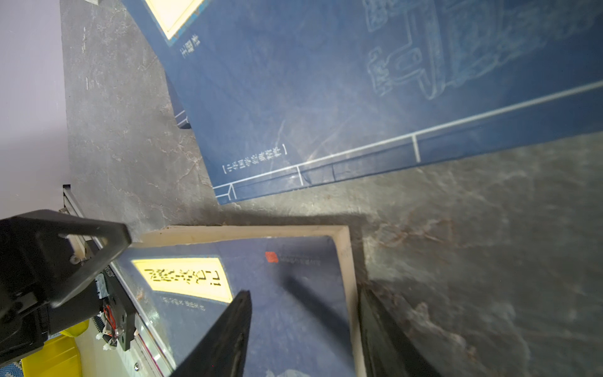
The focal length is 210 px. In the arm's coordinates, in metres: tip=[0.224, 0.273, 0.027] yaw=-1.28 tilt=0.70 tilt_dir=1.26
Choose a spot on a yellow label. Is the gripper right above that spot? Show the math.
Yellow label: at (193, 276)
Where the gripper would land: (306, 298)
Gap right in the picture: about -0.083 m
Gap up in the picture: about -0.012 m (as if seen from straight overhead; perspective puts the point's pixel above the landing spot)
Picture right, in the arm's axes = (cos(yaw), sin(yaw)) = (cos(-1.28), sin(-1.28)) = (0.287, -0.958)
Picture up, in the arm's axes = (-sin(yaw), cos(yaw)) = (0.958, 0.287)
Move = gap right * picture right + gap up * picture up = -0.083 * (0.287, -0.958) + (-0.012) * (0.958, 0.287) = (-0.035, 0.076) m
New position = tip + move = (0.224, 0.273) + (-0.035, 0.076) = (0.189, 0.349) m
Distance to move = sqrt((-0.035)^2 + 0.076^2) = 0.084 m
Lined up (within 0.02 m)? 0.084 >= 0.02, so no
